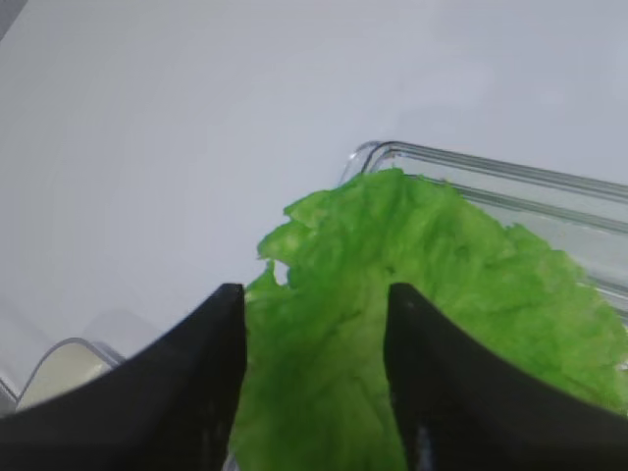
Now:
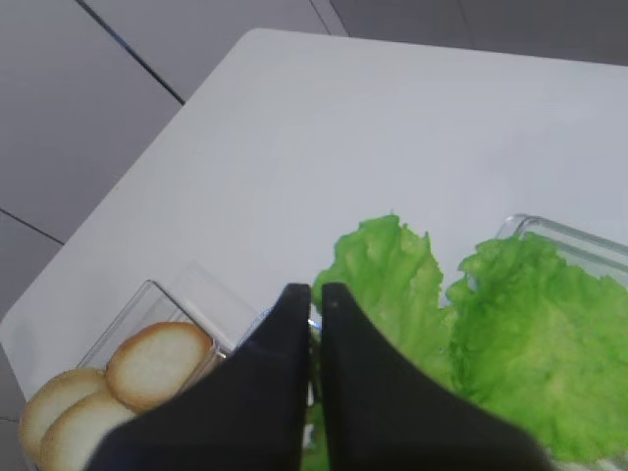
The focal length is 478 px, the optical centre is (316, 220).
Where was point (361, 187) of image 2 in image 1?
[191, 144]
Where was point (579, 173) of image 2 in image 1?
[467, 75]
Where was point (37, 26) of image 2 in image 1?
out of view
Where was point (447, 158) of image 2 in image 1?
[297, 85]
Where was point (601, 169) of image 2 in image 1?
[496, 64]
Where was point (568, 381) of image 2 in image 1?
hidden
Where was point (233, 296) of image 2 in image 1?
[30, 325]
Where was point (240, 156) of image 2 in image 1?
[44, 126]
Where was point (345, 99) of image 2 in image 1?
[170, 28]
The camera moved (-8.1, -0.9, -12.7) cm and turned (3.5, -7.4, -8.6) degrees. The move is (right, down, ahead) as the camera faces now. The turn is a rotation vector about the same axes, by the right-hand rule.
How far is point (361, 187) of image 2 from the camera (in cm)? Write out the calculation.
Match in image 1: (191, 144)
Lens distortion: small
Without the rotation = (191, 144) rotated by (-3.5, 7.4, 8.6) degrees = (266, 162)
Shift in x = 266 - 361 = -95 px
Pixels from centre = 266 - 316 = -50 px
Depth = (focal length · move right - pixels from centre · move ahead) / shift = (478 · (-8.1) - (-50) · (-12.7)) / (-95) = (-3871.8 - 635) / (-95) = -4506.8 / (-95) = 47.4 cm
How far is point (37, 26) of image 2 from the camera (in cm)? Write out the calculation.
Match in image 1: out of view, so can't triangulate
Depth ≈ 84.9 cm
